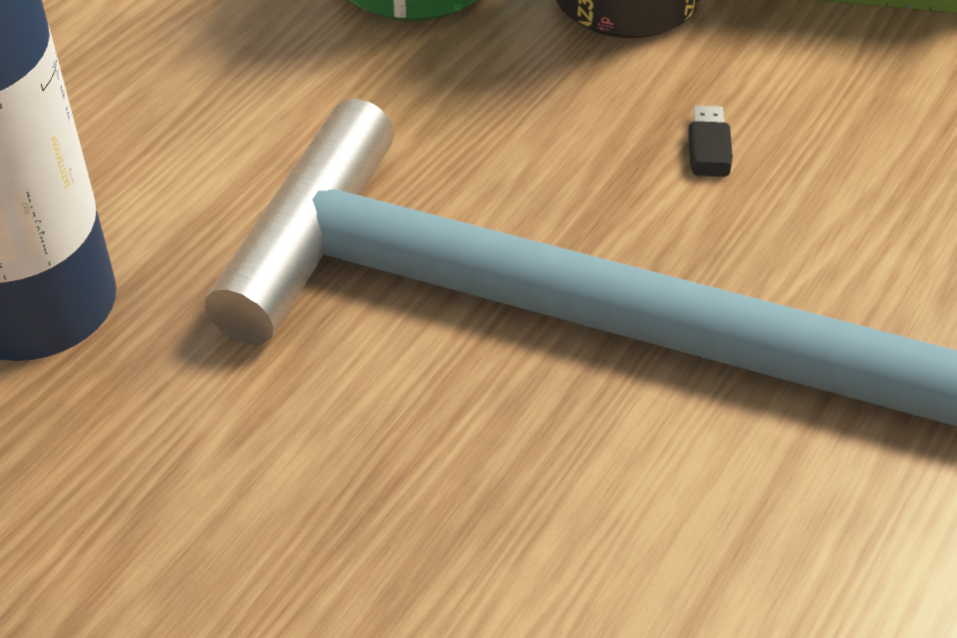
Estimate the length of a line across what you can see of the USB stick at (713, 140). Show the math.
Real size ≈ 1.7 cm
Edges: (689, 142), (731, 139)
Size in the image = √((731 − 689)² + (142 − 139)²) = 42 px
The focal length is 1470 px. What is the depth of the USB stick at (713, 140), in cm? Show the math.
Depth = focal length × real size ÷ size in the image = 1470 × 1.7 ÷ 42 = 59.5 cm
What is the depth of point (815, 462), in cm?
49.2
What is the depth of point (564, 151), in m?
0.596
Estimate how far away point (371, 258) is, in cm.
53.6
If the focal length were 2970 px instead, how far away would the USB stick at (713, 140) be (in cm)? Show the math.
Depth = focal length × real size ÷ size in the image = 2970 × 1.7 ÷ 42 = 120.2 cm
